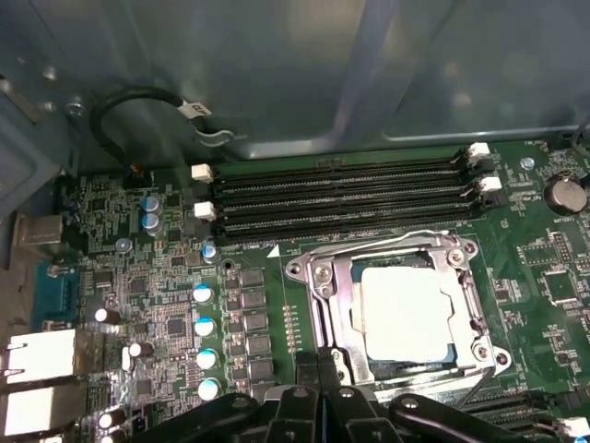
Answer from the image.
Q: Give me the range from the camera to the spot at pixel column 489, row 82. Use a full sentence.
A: The z-distance from the camera to the spot at pixel column 489, row 82 is 16.6cm.
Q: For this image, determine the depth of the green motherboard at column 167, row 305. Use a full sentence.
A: Seen from the camera, the green motherboard at column 167, row 305 lies at a depth of 17.1cm.
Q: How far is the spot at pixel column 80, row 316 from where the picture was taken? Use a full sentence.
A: The spot at pixel column 80, row 316 lies at roughly 16.5cm from the camera.
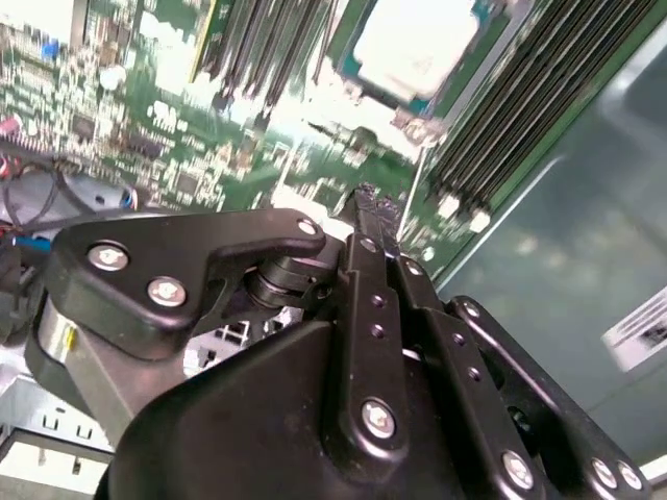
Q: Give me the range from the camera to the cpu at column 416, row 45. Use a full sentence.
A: The z-distance from the camera to the cpu at column 416, row 45 is 17.8cm.
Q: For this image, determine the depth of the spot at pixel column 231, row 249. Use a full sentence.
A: Seen from the camera, the spot at pixel column 231, row 249 lies at a depth of 9.1cm.
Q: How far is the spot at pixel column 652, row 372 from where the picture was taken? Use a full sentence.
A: The spot at pixel column 652, row 372 lies at roughly 12.8cm from the camera.
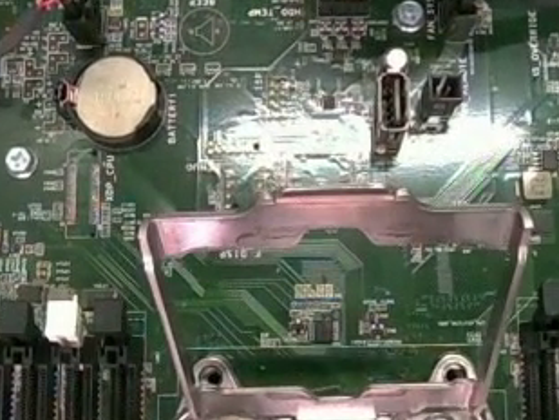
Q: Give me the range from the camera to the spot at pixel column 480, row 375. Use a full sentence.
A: The z-distance from the camera to the spot at pixel column 480, row 375 is 16.0cm.
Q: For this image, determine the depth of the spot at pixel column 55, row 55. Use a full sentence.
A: Seen from the camera, the spot at pixel column 55, row 55 lies at a depth of 18.4cm.
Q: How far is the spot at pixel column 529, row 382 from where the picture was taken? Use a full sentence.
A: The spot at pixel column 529, row 382 lies at roughly 15.8cm from the camera.
